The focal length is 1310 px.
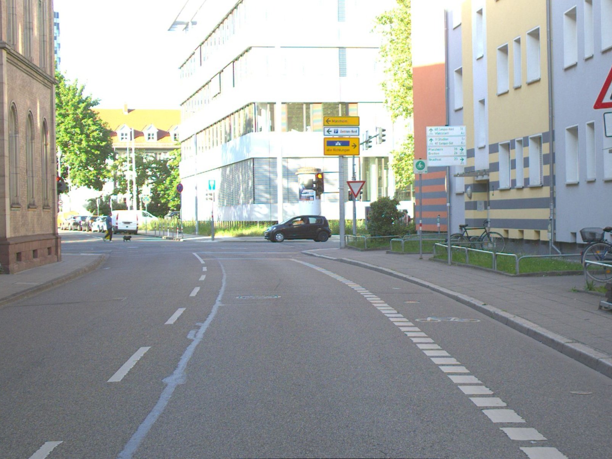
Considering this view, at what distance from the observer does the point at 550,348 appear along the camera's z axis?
1446 cm

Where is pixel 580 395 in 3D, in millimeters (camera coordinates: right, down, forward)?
(2282, 1371, 10859)

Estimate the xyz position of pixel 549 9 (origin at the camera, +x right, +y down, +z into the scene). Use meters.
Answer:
(6.36, -5.69, 34.06)

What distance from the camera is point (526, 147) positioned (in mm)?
36621

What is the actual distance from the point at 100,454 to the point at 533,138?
2900cm

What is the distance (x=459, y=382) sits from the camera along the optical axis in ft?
37.8

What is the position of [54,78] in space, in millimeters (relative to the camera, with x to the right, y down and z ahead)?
(-7880, -4689, 41245)

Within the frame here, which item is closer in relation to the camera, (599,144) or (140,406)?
(140,406)

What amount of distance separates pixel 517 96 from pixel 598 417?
94.0 feet

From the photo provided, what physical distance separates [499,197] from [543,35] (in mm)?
7748

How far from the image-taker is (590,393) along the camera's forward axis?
35.9 feet

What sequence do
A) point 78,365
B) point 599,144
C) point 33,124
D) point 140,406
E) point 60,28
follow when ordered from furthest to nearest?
point 60,28, point 33,124, point 599,144, point 78,365, point 140,406

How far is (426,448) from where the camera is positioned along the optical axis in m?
8.33

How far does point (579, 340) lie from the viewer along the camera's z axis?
14.3 metres

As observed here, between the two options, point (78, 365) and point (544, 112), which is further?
point (544, 112)

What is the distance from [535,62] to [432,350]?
22.8 m

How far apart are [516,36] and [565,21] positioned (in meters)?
4.91

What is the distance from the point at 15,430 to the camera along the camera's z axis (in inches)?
362

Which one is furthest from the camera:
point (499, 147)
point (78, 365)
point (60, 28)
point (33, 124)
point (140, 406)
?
point (60, 28)

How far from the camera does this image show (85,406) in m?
10.1

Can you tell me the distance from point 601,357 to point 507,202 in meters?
26.4

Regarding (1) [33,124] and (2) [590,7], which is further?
(1) [33,124]

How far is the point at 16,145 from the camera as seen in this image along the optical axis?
112 ft
